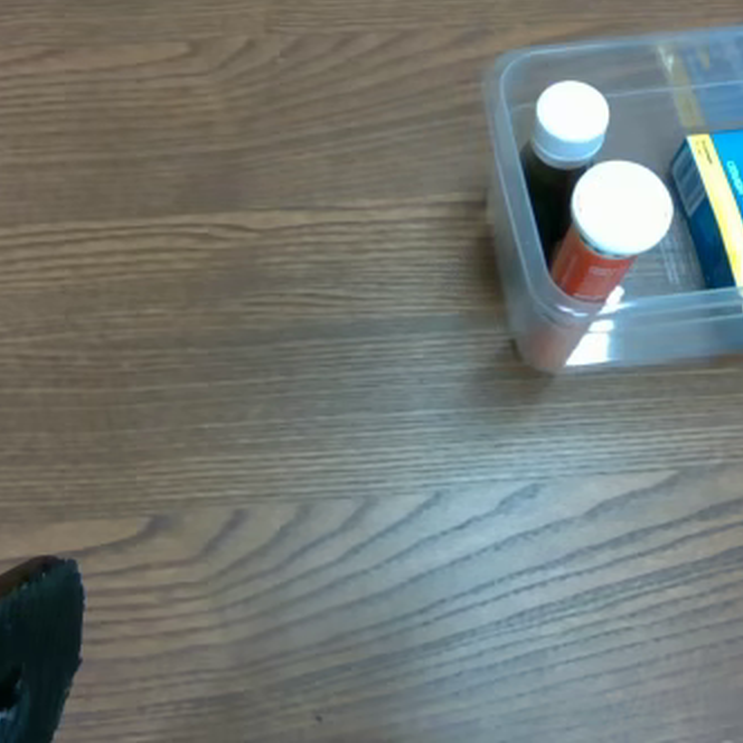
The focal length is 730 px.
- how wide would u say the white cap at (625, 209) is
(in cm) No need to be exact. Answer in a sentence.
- Side to side, the width of the white cap at (625, 209) is about 3 centimetres.
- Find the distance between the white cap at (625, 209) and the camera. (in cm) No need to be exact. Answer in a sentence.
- From where the picture was taken, the white cap at (625, 209) is about 25 centimetres away.
